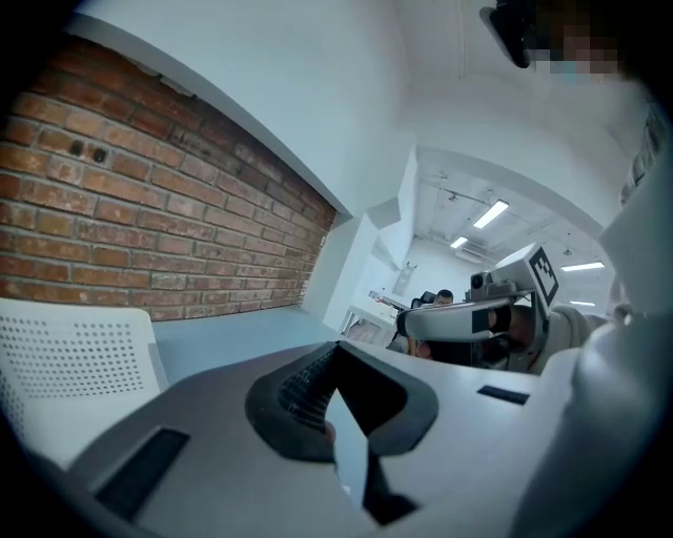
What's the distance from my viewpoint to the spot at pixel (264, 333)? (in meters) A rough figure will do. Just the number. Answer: 0.59
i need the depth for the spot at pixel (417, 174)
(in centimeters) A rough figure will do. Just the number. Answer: 254
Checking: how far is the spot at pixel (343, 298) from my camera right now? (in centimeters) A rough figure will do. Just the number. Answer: 115
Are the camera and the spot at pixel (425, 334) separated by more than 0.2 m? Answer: No.
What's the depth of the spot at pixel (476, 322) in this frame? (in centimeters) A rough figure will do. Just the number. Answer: 10
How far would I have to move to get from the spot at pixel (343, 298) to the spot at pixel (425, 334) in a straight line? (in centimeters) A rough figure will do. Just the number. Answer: 105
